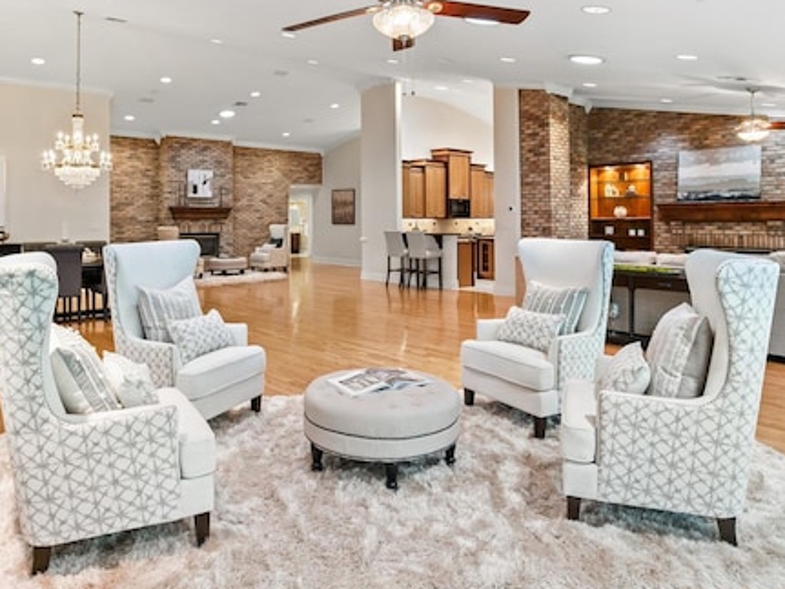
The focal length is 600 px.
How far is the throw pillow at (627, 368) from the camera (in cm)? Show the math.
Edges: (597, 368), (650, 368)
Physical span ≈ 22.6 cm
Span in pixels = 650 − 597 = 53 px
Depth = focal length × physical span / span in pixels = 600 × 22.6 / 53 = 255.8 cm
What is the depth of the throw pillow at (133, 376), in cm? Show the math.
Edges: (114, 352), (135, 407)
Physical span ≈ 24.7 cm
Span in pixels = √((135 − 114)² + (407 − 352)²) = 59 px
Depth = focal length × physical span / span in pixels = 600 × 24.7 / 59 = 251.2 cm
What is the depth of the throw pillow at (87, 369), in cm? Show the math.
Edges: (56, 324), (95, 412)
Physical span ≈ 37.8 cm
Span in pixels = √((95 − 56)² + (412 − 324)²) = 96 px
Depth = focal length × physical span / span in pixels = 600 × 37.8 / 96 = 236.2 cm
